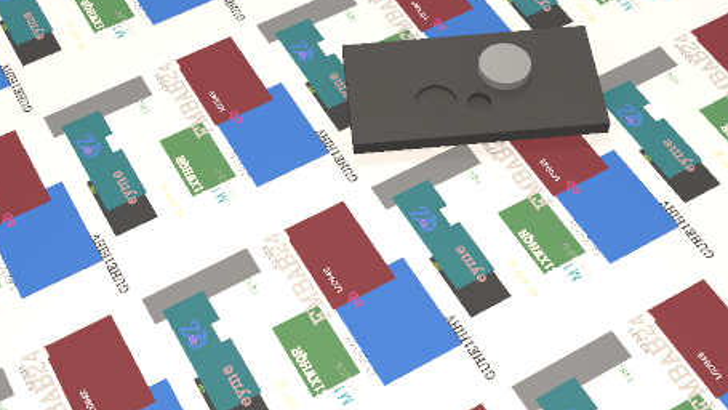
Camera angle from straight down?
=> about 33°
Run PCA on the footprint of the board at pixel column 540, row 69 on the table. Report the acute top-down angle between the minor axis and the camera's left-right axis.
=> about 86°
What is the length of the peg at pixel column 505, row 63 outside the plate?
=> about 8 millimeters
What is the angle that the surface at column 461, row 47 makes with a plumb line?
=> about 90°
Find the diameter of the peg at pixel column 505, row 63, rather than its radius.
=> about 42 millimeters
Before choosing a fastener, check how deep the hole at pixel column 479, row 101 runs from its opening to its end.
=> about 6 millimeters
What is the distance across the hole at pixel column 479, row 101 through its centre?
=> about 19 millimeters
